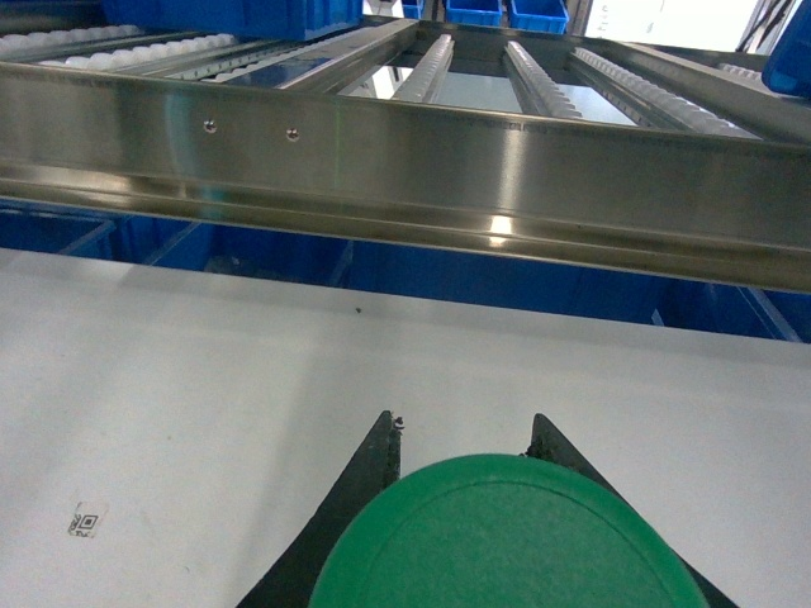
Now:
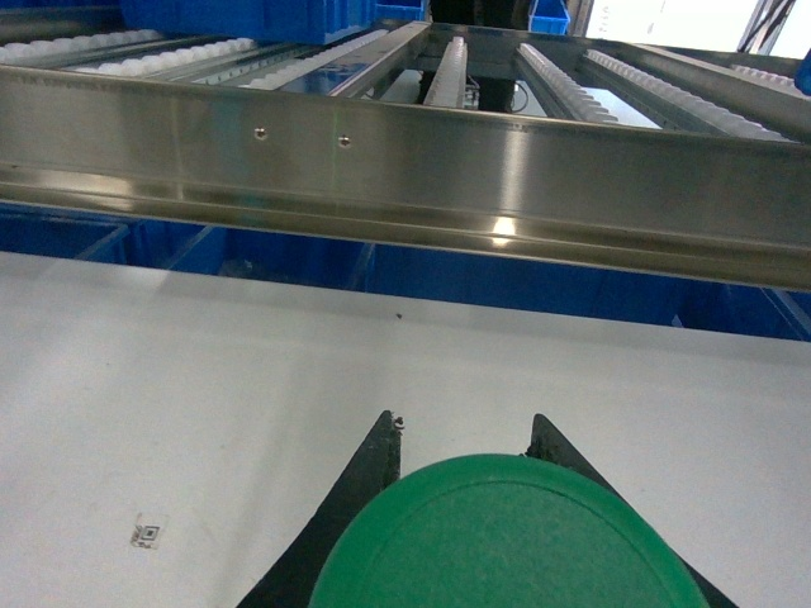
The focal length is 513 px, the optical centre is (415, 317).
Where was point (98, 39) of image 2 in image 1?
[75, 34]
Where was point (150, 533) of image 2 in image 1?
[88, 522]
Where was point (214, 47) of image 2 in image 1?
[192, 42]
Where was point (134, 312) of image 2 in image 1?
[94, 304]
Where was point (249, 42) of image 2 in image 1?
[228, 38]
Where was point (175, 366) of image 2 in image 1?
[130, 358]
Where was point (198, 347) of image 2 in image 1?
[155, 339]
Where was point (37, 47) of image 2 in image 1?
[9, 41]
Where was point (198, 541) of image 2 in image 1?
[135, 530]
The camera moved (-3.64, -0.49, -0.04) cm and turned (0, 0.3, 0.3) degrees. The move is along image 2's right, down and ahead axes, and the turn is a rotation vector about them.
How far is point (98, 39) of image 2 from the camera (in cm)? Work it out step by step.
Same point in image 1: (75, 34)
Lens distortion: small
Without the rotation = (75, 34) rotated by (0, -0.3, -0.3) degrees = (70, 35)
Disparity in x = 70 − 98 = -28 px
Pixels from centre = 70 − 415 = -345 px
Depth = (focal length × move right − pixels from centre × move ahead) ÷ disparity = (513 × (-3.64) − (-345) × (-0.04)) ÷ (-28) = (-1867.32 − 13.8) ÷ (-28) = -1881.12 ÷ (-28) = 67.2 cm
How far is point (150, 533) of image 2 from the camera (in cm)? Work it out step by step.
Same point in image 1: (88, 522)
Lens distortion: small
Without the rotation = (88, 522) rotated by (0, -0.3, -0.3) degrees = (85, 524)
Disparity in x = 85 − 150 = -65 px
Pixels from centre = 85 − 415 = -330 px
Depth = (focal length × move right − pixels from centre × move ahead) ÷ disparity = (513 × (-3.64) − (-330) × (-0.04)) ÷ (-65) = (-1867.32 − 13.2) ÷ (-65) = -1880.52 ÷ (-65) = 28.9 cm
